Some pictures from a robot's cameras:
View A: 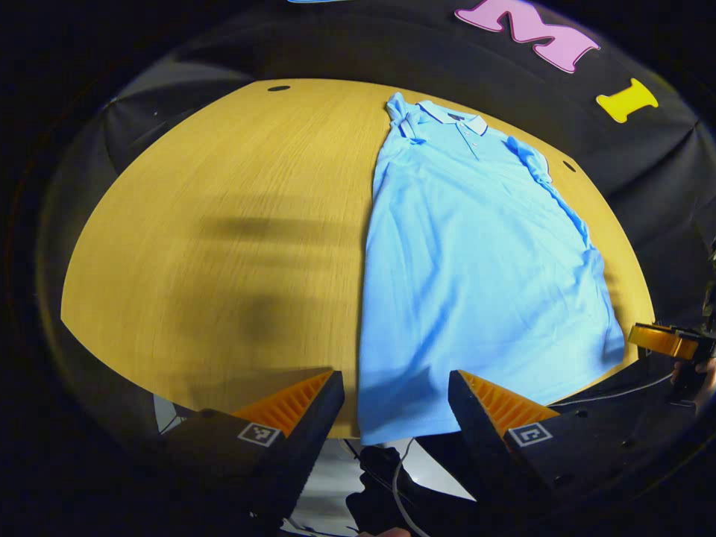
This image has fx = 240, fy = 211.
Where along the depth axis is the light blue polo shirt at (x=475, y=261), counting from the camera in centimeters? ~20.3 cm.
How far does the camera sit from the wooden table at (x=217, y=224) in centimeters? ~19.2 cm.
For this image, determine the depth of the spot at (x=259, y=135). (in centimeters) ~27.1 cm.
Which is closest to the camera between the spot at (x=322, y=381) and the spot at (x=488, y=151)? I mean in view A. The spot at (x=322, y=381).
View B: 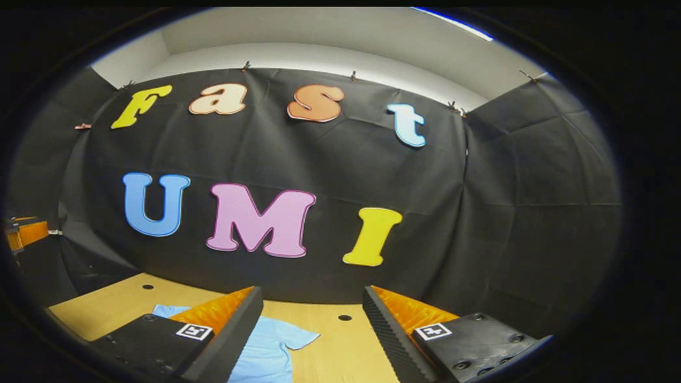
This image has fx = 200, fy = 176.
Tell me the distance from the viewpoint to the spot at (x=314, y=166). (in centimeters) ~67.8 cm.
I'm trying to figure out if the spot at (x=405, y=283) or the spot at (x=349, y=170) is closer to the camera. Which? The spot at (x=349, y=170).
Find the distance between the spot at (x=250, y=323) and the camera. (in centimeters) ~8.7 cm.
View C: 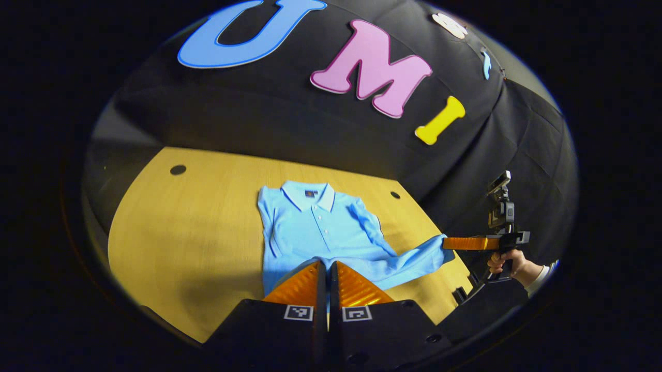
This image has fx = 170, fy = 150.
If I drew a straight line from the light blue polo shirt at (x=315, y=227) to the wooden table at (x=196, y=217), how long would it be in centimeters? ~29.1 cm.
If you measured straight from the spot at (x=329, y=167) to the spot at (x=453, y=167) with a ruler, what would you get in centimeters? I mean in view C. ~73.8 cm.
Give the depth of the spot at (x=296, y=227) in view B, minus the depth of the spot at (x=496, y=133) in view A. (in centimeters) 28.3 cm.
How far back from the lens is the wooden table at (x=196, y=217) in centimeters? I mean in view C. ~27.1 cm.
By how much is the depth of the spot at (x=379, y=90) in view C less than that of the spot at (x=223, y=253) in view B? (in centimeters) 22.8 cm.
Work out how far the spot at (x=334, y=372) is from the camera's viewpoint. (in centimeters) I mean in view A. ~13.7 cm.
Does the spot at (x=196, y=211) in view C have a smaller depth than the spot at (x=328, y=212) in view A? No.
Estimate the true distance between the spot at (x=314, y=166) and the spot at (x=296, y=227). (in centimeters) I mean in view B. ~25.1 cm.
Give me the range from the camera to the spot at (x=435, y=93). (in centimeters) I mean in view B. ~81.1 cm.
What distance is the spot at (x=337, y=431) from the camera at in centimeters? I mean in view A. ~12.8 cm.
